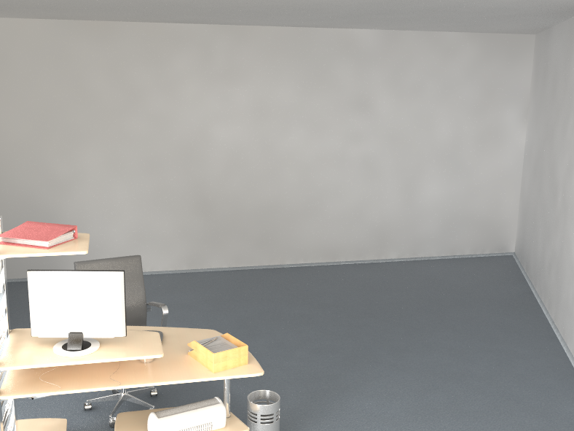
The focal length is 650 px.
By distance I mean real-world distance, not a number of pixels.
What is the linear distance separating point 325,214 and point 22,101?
3.91 metres

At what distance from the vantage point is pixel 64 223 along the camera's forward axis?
755 cm

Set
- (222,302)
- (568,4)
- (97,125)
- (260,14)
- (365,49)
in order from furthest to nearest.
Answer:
(365,49) → (97,125) → (222,302) → (260,14) → (568,4)

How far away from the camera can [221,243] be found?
8.11 metres

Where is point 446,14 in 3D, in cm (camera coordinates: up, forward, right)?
(197, 646, 157)

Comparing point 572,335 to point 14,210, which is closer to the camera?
point 572,335

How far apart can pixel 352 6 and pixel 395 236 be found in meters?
3.75

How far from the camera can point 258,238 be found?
8229 mm

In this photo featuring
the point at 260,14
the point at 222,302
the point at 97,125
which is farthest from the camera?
the point at 97,125

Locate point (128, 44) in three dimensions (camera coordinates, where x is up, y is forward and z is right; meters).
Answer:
(1.95, 7.37, -1.82)

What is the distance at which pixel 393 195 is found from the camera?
8.62 m

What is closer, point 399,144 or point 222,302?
point 222,302

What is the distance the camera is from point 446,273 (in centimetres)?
827

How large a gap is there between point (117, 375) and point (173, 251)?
14.9 ft

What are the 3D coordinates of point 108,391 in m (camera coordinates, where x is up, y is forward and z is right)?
(-1.34, 4.86, -1.37)

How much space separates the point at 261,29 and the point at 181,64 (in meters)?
1.05

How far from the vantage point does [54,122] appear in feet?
24.0

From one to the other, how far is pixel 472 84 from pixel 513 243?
91.7 inches

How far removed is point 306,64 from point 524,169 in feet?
11.0

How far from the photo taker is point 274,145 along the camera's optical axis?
26.4 feet

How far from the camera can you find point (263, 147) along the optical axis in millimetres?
8021

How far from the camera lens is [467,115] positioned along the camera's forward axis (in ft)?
28.5

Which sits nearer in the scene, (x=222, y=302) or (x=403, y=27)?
(x=222, y=302)
